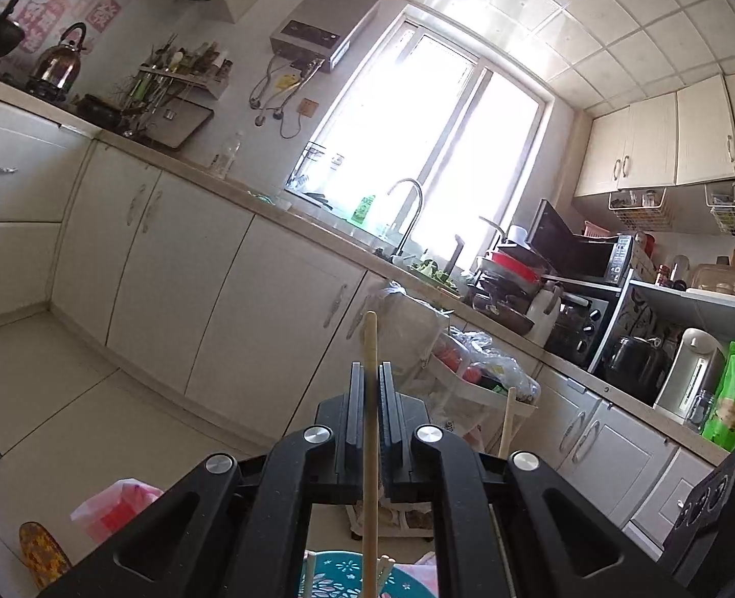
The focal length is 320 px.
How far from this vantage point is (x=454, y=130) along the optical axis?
1495 millimetres

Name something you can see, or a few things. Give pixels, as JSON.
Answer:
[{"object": "teal holder", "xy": [338, 595]}, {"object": "chopstick", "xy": [370, 421]}]

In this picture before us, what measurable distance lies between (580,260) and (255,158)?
1654mm

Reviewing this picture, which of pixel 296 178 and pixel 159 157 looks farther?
pixel 296 178

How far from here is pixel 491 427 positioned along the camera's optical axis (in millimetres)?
959

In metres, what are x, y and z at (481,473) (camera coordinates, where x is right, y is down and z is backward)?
(0.029, 0.045, -0.068)

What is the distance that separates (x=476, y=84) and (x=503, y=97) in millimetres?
194

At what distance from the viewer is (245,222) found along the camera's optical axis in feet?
2.78

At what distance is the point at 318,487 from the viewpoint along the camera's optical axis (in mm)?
67

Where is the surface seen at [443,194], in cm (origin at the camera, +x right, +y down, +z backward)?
(39.7, -54.2, -154.0)

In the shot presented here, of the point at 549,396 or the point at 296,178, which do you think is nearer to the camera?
the point at 549,396

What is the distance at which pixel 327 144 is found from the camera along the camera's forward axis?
4.635ft

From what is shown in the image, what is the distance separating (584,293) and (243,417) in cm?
144.4

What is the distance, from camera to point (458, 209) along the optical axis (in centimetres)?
155.7

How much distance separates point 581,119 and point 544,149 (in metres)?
0.42

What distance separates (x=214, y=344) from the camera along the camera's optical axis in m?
0.90

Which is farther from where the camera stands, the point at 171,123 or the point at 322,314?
the point at 171,123

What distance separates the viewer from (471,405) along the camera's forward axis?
0.78m
